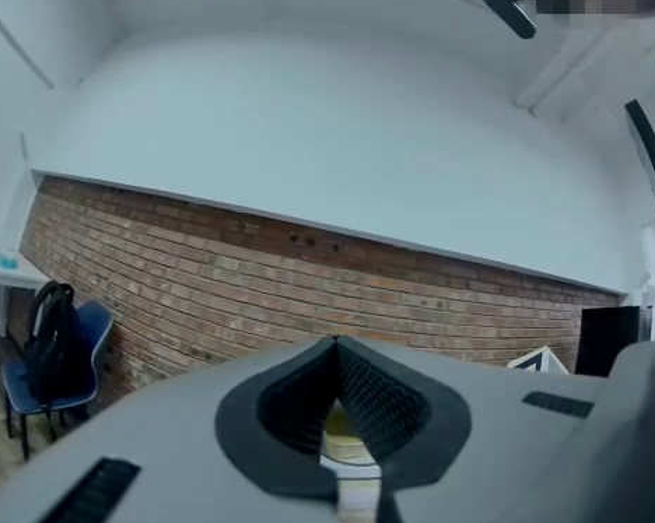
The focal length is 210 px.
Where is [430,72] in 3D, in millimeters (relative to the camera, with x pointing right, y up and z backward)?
(720, 1288, -1029)

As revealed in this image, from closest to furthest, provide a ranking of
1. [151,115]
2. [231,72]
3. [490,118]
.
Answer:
[151,115] → [231,72] → [490,118]

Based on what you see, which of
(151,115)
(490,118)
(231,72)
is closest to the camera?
(151,115)

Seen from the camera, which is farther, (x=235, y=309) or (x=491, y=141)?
(x=491, y=141)

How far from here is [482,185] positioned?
36.32 inches

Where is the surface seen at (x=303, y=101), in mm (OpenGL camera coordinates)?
(-128, 823, -903)

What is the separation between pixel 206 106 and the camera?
860mm

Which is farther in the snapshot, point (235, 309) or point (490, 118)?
point (490, 118)

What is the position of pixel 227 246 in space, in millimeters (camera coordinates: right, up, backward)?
(-461, 62, -918)

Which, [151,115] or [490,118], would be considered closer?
[151,115]

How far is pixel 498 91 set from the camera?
108.6 centimetres

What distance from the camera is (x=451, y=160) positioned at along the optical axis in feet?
3.034

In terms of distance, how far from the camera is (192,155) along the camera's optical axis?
0.818 meters

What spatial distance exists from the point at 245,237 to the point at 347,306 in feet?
1.836

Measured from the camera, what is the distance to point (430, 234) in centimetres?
85.7

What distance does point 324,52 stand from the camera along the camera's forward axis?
97.9 cm

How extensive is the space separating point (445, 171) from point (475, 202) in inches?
8.50

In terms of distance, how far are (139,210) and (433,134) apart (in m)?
1.651

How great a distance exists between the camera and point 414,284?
95.8cm

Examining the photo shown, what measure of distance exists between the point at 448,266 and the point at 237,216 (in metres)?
1.070

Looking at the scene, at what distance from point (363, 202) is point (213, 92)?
1049 millimetres

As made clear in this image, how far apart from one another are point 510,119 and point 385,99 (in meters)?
1.035

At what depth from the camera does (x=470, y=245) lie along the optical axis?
868 millimetres
